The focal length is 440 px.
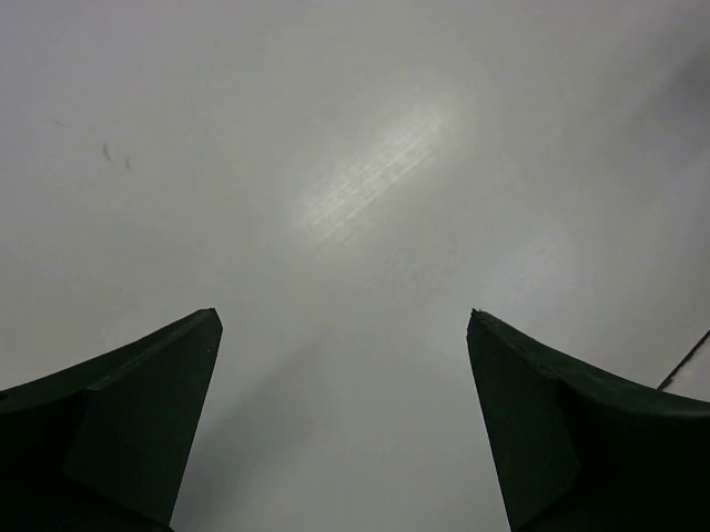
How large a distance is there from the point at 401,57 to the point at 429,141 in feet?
0.250

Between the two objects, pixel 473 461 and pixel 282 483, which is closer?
pixel 282 483

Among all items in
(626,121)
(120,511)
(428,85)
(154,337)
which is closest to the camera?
(120,511)

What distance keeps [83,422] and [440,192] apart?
337 mm

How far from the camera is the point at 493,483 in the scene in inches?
15.16

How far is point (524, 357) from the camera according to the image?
9.9cm

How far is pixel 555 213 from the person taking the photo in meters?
0.401

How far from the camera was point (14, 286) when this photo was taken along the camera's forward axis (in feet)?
1.023

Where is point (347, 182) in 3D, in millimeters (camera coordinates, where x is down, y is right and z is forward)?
(-70, -9, 362)

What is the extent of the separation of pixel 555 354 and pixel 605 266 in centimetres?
36.4

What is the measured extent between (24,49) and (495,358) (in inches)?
15.26

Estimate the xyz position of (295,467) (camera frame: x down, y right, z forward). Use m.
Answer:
(0.163, -0.051, 0.351)

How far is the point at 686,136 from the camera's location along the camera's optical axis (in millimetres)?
432

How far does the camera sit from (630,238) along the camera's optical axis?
417 millimetres

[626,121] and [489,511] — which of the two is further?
[626,121]

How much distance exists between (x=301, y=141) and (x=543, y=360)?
0.982ft

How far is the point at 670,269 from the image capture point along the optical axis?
42.6 centimetres

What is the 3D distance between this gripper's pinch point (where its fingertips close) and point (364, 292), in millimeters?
215

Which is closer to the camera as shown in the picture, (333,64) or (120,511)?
(120,511)

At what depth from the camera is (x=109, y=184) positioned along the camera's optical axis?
0.325m

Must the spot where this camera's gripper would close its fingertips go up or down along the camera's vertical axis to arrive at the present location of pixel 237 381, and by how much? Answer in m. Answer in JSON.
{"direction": "down", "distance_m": 0.073}

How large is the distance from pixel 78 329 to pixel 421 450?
0.948ft

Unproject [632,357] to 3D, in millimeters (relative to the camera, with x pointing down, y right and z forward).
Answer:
(88, 264, 416)

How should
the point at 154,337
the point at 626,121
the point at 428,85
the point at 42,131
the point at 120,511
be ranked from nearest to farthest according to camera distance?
the point at 120,511, the point at 154,337, the point at 42,131, the point at 428,85, the point at 626,121

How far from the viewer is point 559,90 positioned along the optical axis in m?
0.403

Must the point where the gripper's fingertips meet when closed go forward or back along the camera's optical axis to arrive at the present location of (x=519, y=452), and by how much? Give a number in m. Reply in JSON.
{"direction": "back", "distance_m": 0.046}

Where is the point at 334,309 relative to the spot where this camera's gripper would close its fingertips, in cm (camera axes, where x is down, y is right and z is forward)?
(1.7, -1.4, 20.9)
